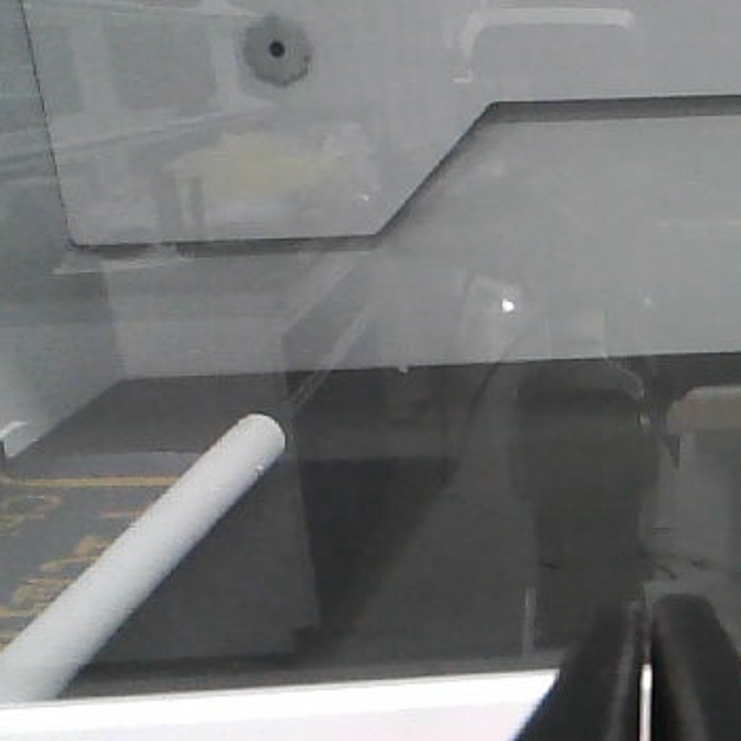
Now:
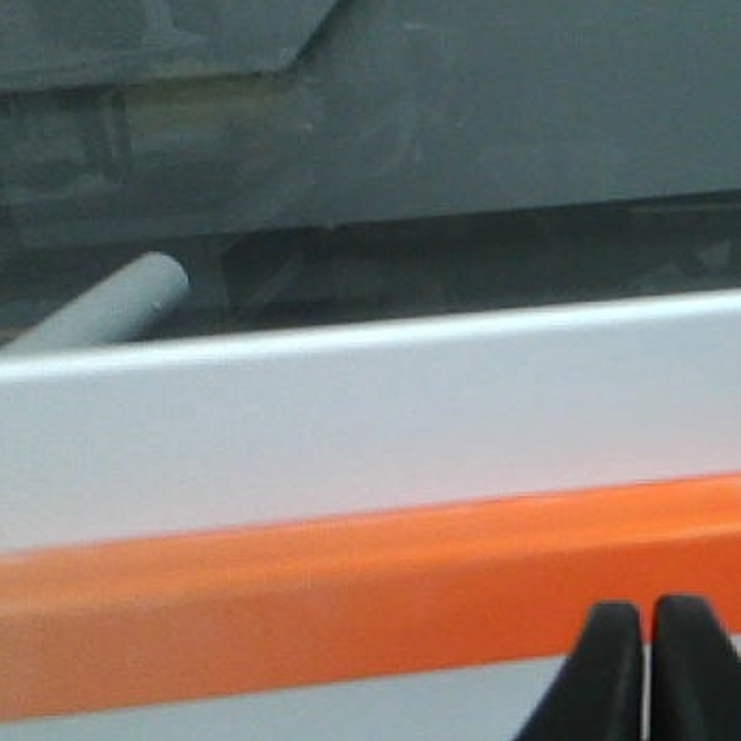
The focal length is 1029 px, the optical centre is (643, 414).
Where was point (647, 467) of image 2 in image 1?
out of view
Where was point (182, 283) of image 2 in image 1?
[280, 441]
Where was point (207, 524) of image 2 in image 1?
out of view
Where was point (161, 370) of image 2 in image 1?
[356, 711]
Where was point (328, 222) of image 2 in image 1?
[398, 364]
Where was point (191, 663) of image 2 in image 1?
out of view
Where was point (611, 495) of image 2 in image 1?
out of view
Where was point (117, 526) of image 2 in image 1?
out of view
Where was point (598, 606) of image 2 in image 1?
on the gripper
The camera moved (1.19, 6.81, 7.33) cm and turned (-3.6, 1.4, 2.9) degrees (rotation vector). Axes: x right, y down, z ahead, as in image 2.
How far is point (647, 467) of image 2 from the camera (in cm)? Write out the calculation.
Match in image 1: out of view, so can't triangulate
Depth by eye ≈ 19.9 cm
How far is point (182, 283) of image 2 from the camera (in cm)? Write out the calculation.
Match in image 1: (280, 441)
Lens distortion: small
With the camera's turn undone = (280, 441) rotated by (3.6, -1.4, -2.9) degrees = (252, 395)
Disparity in y = 395 − 283 = 112 px
Pixels from centre = 395 − 414 = -19 px
Depth = (focal length × move down − pixels from centre × move ahead) ÷ disparity = (1029 × 6.81 − (-19) × 7.33) ÷ 112 = (7007.49 − (-139.27)) ÷ 112 = 7146.76 ÷ 112 = 63.8 cm
